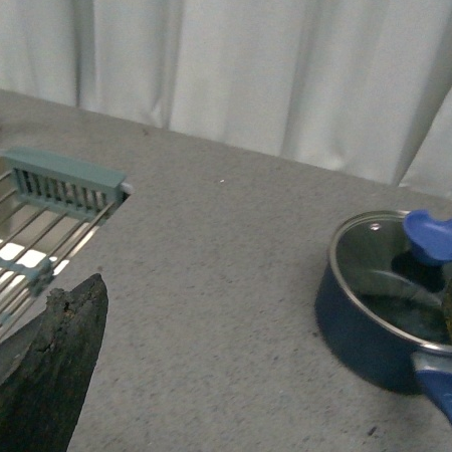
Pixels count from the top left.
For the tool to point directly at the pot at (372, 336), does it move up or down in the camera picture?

Down, toward the pot at (372, 336).

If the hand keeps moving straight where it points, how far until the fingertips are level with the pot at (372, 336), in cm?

15.8 centimeters forward.

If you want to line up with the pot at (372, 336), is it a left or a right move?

For the pot at (372, 336), it's right.

